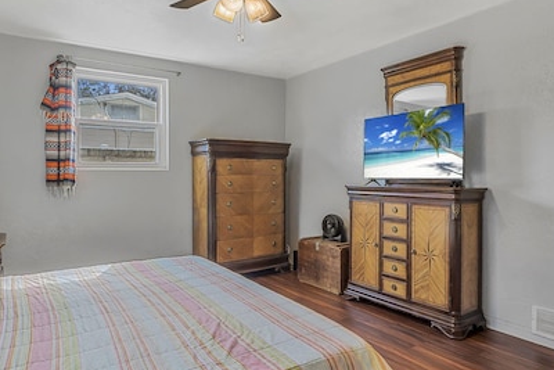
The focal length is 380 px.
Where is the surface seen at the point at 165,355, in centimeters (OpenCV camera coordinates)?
(-39, 60, 133)

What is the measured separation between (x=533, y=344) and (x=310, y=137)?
3.03m

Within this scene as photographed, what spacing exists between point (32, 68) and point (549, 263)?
459 centimetres

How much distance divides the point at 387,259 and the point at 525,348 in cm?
114

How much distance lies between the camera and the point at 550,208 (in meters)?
2.63

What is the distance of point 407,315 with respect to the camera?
320 cm

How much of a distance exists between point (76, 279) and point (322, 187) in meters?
2.92

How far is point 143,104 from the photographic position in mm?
4232

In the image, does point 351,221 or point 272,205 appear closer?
point 351,221

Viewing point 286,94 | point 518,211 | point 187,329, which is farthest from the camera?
point 286,94

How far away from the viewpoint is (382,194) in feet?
10.9

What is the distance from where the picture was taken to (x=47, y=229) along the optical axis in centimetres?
362

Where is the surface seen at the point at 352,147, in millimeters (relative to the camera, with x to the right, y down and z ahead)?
(826, -409, 4146)

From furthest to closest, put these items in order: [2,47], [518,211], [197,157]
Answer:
1. [197,157]
2. [2,47]
3. [518,211]

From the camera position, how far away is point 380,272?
3.36 m

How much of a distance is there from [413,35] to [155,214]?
319cm

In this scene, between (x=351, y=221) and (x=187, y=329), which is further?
(x=351, y=221)

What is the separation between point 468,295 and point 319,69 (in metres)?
2.98

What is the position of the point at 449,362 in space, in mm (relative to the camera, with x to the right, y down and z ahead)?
(1106, 1140, 2412)

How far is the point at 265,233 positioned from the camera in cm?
447

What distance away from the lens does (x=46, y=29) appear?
333cm

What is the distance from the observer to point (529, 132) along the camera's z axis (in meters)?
2.73
